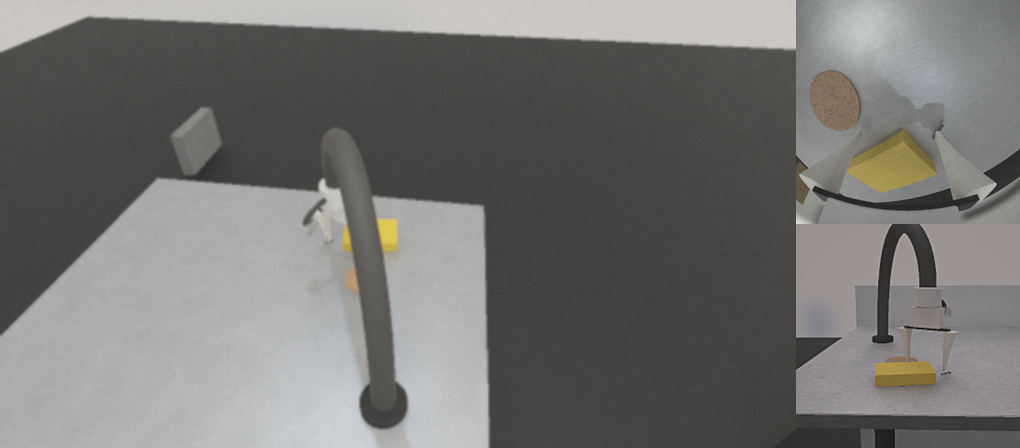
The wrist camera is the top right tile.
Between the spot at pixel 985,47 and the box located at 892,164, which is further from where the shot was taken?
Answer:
The box located at 892,164 is deeper.
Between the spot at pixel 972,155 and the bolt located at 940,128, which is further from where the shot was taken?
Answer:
The spot at pixel 972,155 is deeper.
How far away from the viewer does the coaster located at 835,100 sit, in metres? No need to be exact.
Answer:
I'd estimate 0.14 metres.
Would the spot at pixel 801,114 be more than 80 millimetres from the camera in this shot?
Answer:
Yes.
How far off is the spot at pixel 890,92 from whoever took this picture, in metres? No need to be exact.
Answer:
0.14 metres or so.
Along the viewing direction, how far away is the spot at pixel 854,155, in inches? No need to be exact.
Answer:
Approximately 8 inches.
